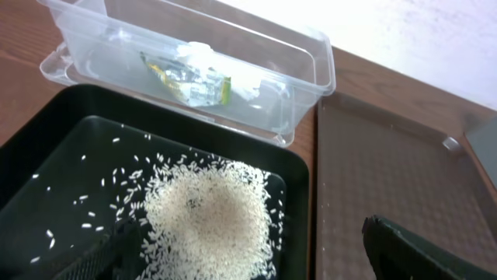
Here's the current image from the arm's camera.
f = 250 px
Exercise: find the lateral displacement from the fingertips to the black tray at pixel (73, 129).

19.2 centimeters to the left

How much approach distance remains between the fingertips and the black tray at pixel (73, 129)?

17.7 centimeters

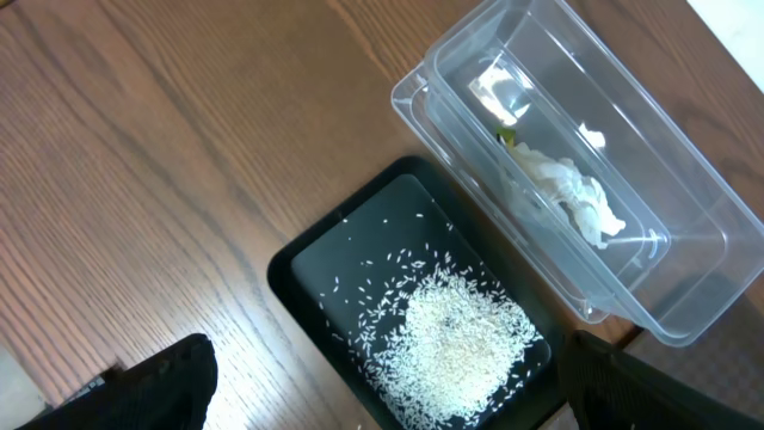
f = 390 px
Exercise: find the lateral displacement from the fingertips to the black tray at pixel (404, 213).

1.9 centimeters to the right

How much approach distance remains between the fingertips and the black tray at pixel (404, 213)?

29.0 centimeters

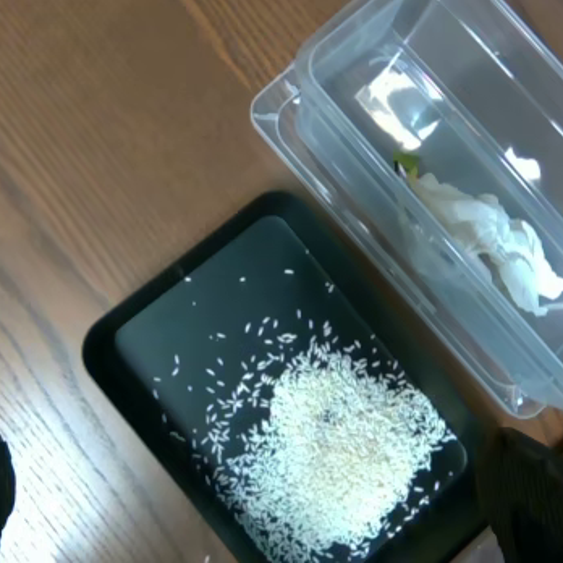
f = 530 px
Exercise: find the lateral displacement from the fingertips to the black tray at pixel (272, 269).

2.3 centimeters to the right

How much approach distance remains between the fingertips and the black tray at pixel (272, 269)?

29.0 centimeters

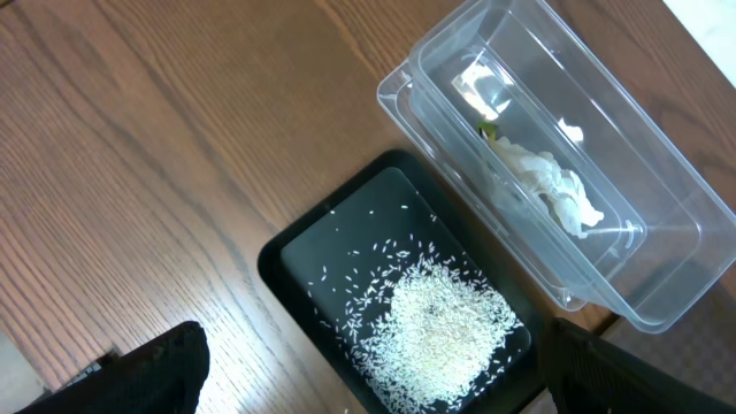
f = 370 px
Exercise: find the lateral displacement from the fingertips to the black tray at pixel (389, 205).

1.9 centimeters to the right

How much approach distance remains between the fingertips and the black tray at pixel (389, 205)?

29.0 centimeters

